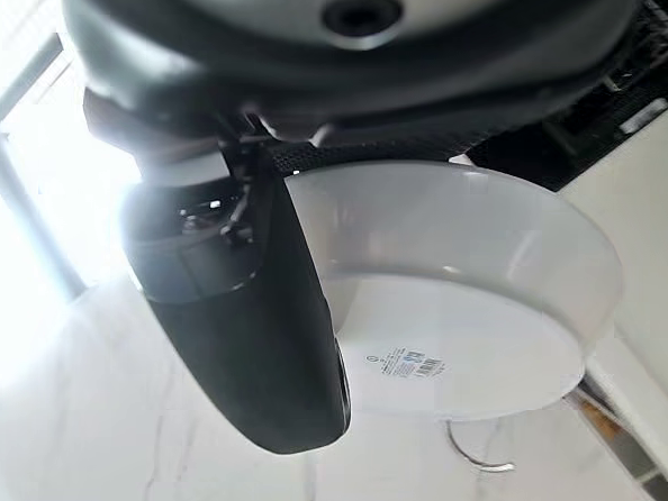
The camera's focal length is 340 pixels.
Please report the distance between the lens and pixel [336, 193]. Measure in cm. About 11.5 cm.
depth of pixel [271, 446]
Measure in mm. About 86 mm.
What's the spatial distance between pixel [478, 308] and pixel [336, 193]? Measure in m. About 0.061 m.
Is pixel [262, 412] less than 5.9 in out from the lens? Yes.
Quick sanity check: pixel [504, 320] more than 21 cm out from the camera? No.
